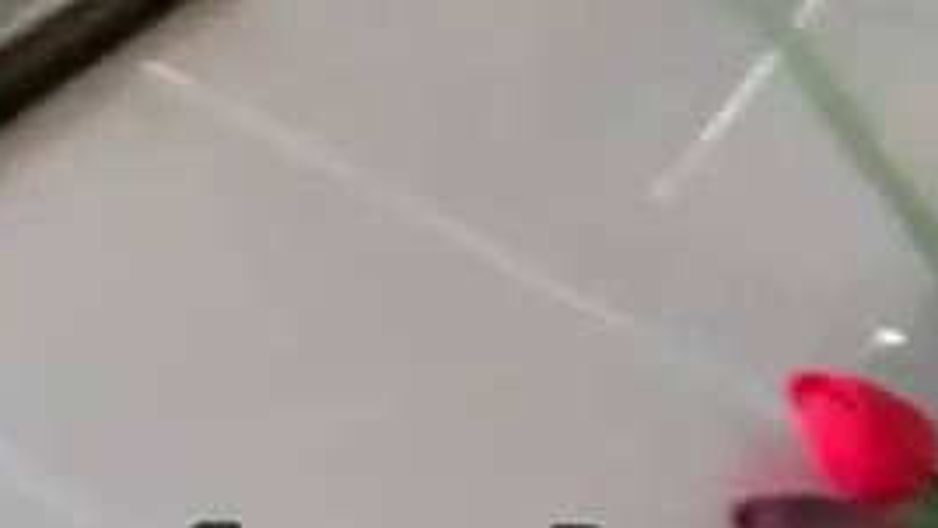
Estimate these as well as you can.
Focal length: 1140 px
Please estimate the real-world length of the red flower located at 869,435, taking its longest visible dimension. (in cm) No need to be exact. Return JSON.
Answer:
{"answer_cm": 5}
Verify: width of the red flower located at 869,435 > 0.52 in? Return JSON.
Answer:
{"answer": true}
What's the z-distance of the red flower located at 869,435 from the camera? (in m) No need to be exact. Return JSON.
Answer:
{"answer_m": 0.32}
